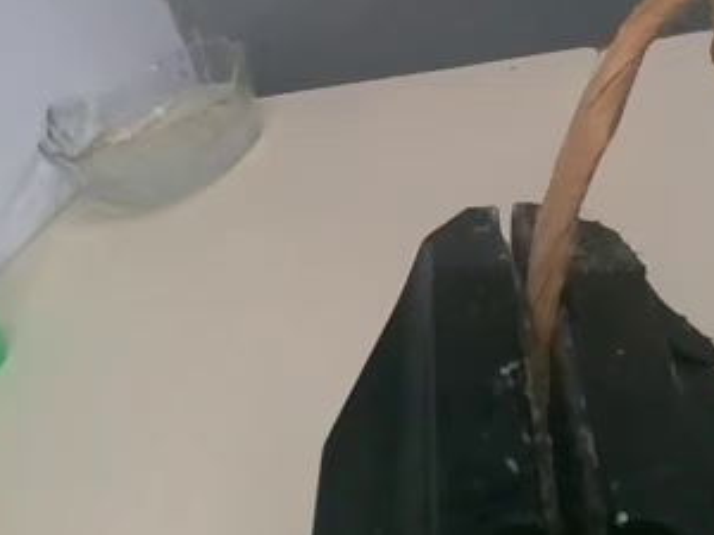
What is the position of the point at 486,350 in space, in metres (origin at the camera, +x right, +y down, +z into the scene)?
(0.009, 0.006, 0.069)

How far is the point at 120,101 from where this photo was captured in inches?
30.47

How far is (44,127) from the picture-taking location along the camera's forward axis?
0.73 metres

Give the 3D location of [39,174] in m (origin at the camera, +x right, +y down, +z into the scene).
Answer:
(-0.237, -0.071, 0.723)

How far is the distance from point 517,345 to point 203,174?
0.63 metres

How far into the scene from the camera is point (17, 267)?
0.68 metres

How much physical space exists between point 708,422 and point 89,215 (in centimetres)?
68.6

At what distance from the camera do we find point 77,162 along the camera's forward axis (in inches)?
26.18

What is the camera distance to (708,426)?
0.211 feet

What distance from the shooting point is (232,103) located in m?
0.69

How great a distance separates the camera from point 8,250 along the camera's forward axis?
69.9cm

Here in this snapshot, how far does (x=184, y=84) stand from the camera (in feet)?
2.57

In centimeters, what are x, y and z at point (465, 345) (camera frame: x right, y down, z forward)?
(0.8, 0.6, 6.9)

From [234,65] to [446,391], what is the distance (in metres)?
0.70

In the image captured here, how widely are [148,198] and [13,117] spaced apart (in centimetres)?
12.5

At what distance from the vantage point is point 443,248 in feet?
0.26
